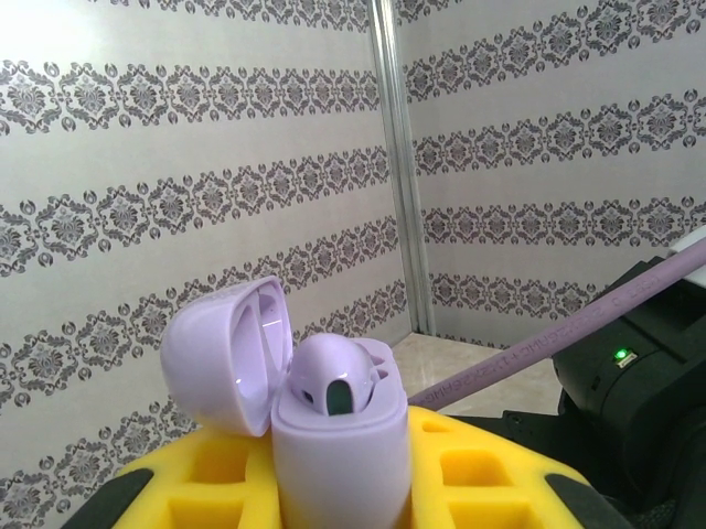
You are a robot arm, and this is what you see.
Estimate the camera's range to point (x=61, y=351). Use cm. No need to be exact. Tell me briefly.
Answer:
Point (x=61, y=351) appears at a camera distance of 47 centimetres.
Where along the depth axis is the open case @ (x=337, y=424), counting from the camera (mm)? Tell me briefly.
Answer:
The z-distance from the camera to the open case @ (x=337, y=424) is 57 millimetres.
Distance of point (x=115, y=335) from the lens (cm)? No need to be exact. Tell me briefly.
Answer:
The depth of point (x=115, y=335) is 51 centimetres.
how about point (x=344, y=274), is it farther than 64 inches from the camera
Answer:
no
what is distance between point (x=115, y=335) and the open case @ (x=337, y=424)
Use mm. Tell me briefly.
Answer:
distance from point (x=115, y=335) to the open case @ (x=337, y=424) is roughly 529 millimetres
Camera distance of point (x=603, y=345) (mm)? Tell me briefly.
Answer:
Point (x=603, y=345) sits 173 millimetres from the camera.
